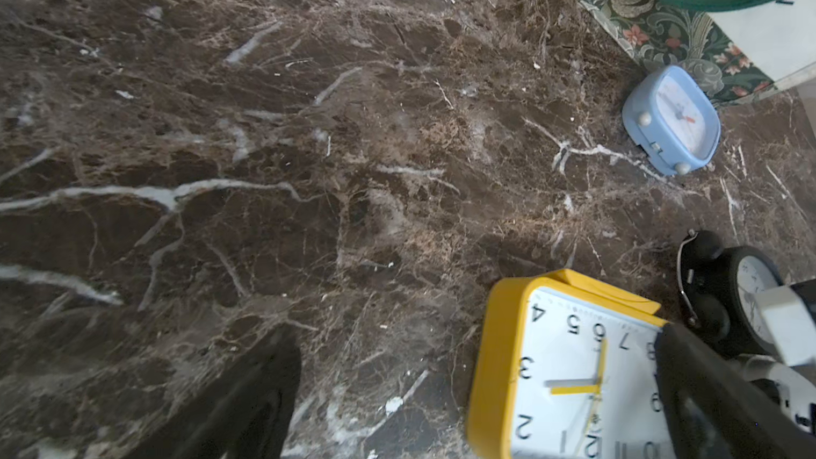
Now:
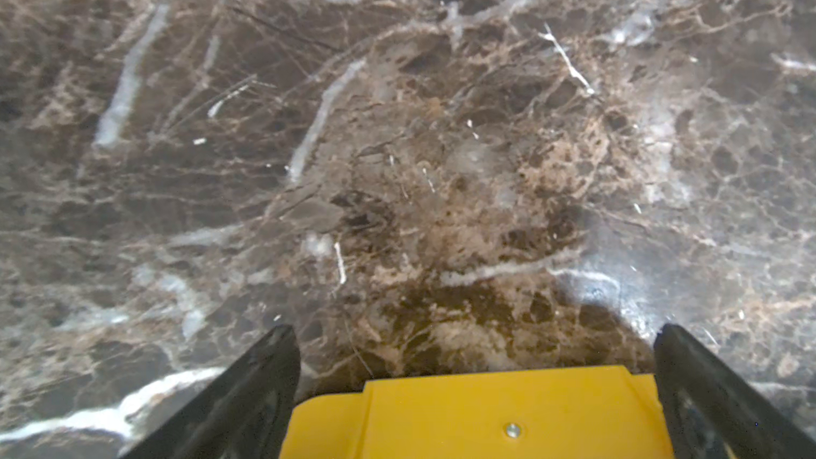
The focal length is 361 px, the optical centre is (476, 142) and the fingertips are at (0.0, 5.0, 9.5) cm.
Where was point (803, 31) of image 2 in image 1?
[531, 111]
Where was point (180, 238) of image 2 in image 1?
[250, 111]
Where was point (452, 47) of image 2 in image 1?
[398, 74]
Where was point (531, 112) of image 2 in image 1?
[427, 107]
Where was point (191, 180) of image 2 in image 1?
[266, 88]
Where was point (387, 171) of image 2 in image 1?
[361, 112]
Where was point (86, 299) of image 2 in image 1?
[184, 126]
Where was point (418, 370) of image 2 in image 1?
[356, 211]
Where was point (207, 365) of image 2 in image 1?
[239, 179]
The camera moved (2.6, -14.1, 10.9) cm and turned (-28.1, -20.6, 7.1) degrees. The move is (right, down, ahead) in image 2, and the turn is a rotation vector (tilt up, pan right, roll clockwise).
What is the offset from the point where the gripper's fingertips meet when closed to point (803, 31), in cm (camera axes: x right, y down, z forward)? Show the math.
Match in image 1: (531, 111)
Lens distortion: small
Without the rotation = (531, 111) rotated by (28.1, 20.6, -7.1) degrees = (690, -136)
Disparity in y = -136 - 31 = -167 px
Pixels from centre = -136 - 142 = -278 px
Depth = (focal length * move down - pixels from centre * move ahead) / disparity = (361 * (-14.1) - (-278) * 10.9) / (-167) = (-5090.1 - (-3030.2)) / (-167) = -2059.9 / (-167) = 12.3 cm
Right of the camera ≈ 11.2 cm
Down from the camera ≈ -3.6 cm
Offset = (right, down, depth) - fingertips = (11.2, -3.6, 12.3) - (0.0, 5.0, 9.5) = (11.2, -8.6, 2.8) cm
Is that point where the fingertips would close? no
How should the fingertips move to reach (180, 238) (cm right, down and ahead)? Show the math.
Match in image 1: (250, 111)
Lens distortion: small
Without the rotation = (250, 111) rotated by (28.1, 20.6, -7.1) degrees = (372, -49)
Disparity in y = -49 - 238 = -287 px
Pixels from centre = -49 - 142 = -191 px
Depth = (focal length * move down - pixels from centre * move ahead) / disparity = (361 * (-14.1) - (-191) * 10.9) / (-287) = (-5090.1 - (-2081.9)) / (-287) = -3008.2 / (-287) = 10.5 cm
Right of the camera ≈ -8.6 cm
Down from the camera ≈ 2.6 cm
Offset = (right, down, depth) - fingertips = (-8.6, 2.6, 10.5) - (0.0, 5.0, 9.5) = (-8.6, -2.4, 1.0) cm
Is that point where the fingertips would close? no
